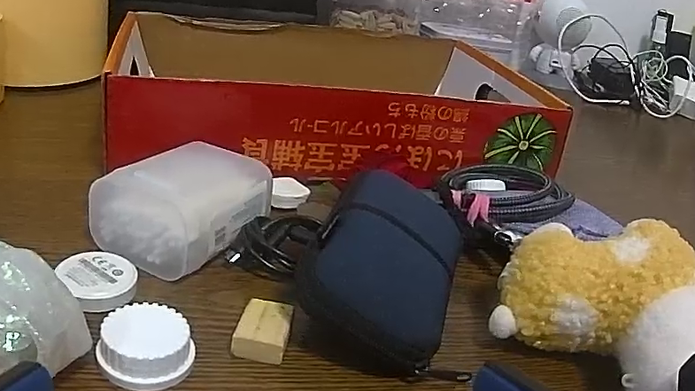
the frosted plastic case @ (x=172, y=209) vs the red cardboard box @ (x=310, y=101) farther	red cardboard box
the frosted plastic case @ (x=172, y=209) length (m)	0.10
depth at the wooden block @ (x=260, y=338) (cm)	27
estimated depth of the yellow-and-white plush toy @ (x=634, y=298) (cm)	26
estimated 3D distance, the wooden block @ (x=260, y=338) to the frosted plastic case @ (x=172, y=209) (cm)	8
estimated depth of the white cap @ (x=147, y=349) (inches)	10
